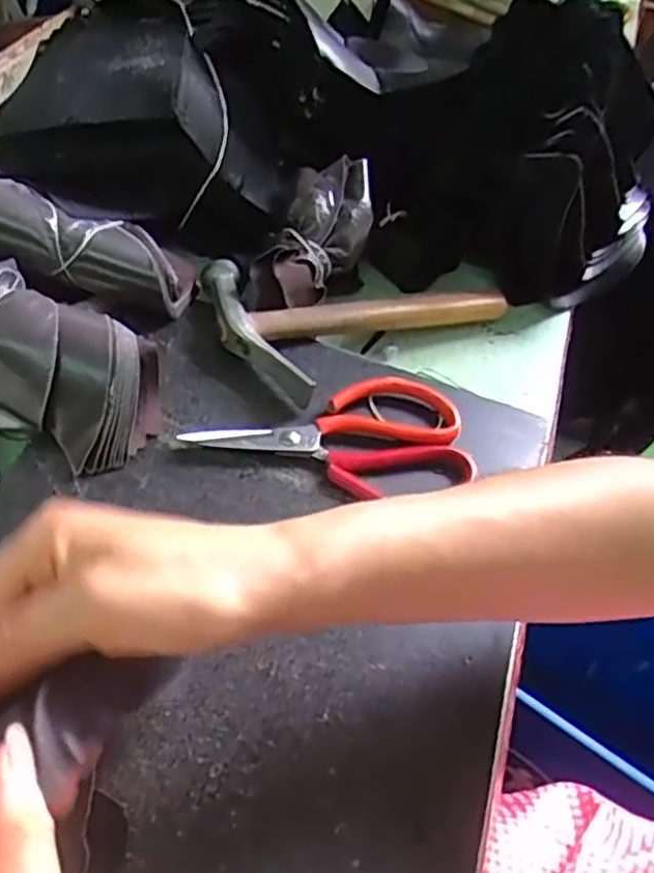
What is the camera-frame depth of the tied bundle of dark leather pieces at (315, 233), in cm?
53.3
